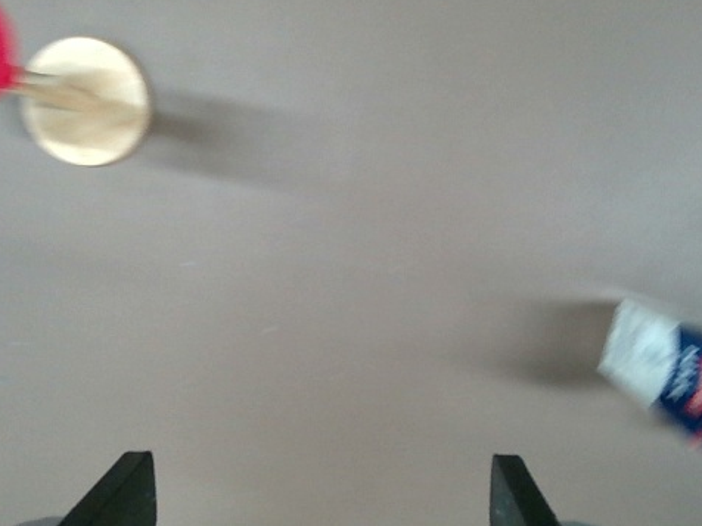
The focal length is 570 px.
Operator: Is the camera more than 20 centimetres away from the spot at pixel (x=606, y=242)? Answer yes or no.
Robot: Yes
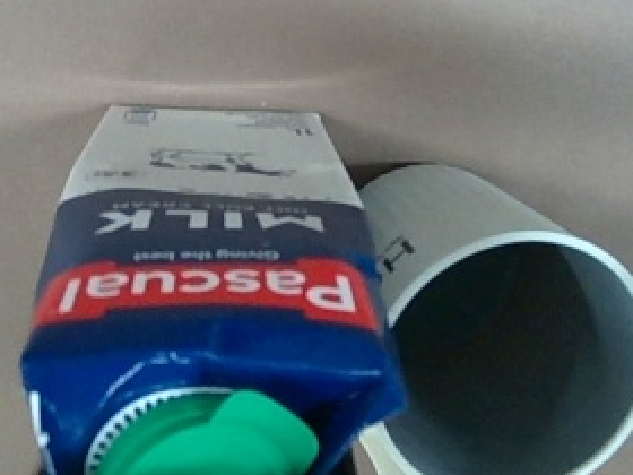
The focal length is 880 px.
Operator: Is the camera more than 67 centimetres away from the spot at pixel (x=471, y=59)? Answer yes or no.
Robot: No
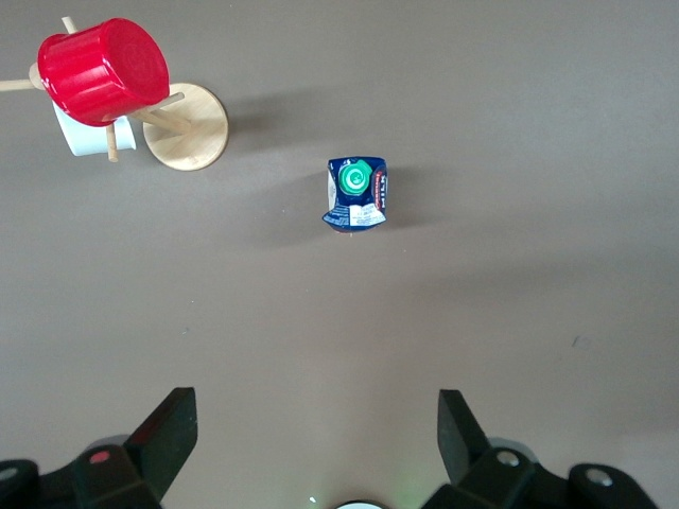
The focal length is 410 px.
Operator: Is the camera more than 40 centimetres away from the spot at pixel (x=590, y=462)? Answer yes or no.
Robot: Yes
